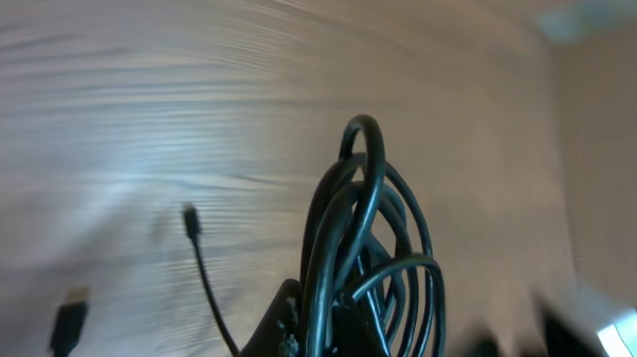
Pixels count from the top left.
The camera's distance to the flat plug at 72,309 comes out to 27.5 centimetres.
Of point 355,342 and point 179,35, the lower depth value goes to point 355,342.
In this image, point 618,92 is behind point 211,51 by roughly 39.4 centimetres.
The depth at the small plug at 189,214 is 33.4 centimetres.
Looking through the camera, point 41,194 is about 27.2 centimetres away.
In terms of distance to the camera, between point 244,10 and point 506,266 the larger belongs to point 506,266.
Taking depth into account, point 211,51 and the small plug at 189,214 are 17.4 centimetres apart.
